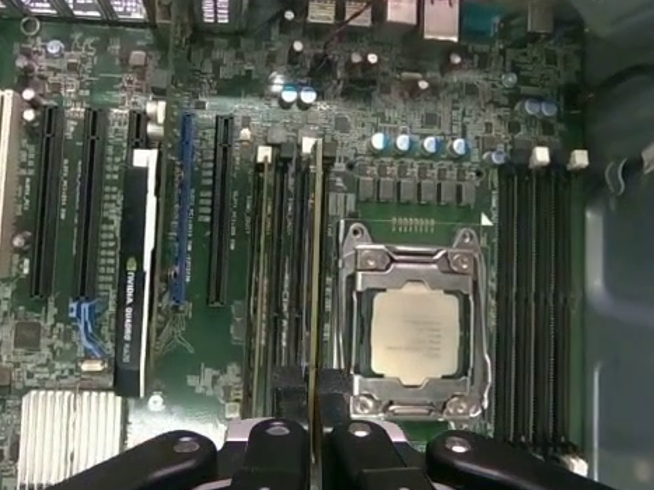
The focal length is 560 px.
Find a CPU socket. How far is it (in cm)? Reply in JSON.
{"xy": [411, 329], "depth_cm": 26.6}
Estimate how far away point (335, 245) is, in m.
0.273
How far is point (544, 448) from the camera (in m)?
0.267
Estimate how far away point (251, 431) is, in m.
0.119
